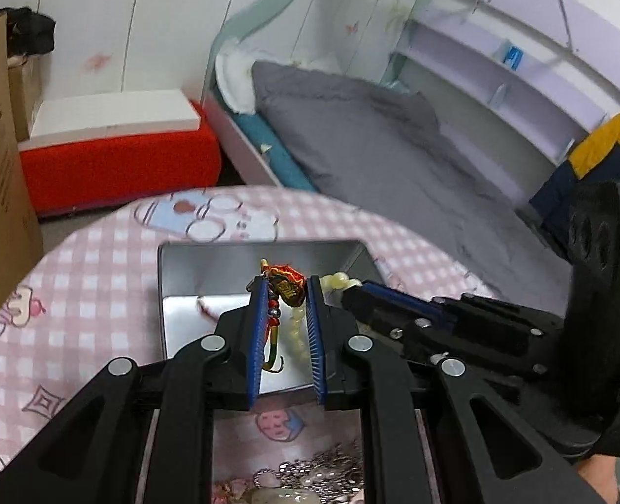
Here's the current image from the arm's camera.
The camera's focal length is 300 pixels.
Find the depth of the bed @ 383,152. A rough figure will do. 997 millimeters
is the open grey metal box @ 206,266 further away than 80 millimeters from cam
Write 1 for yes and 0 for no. 1
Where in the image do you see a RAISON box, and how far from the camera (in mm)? not in view
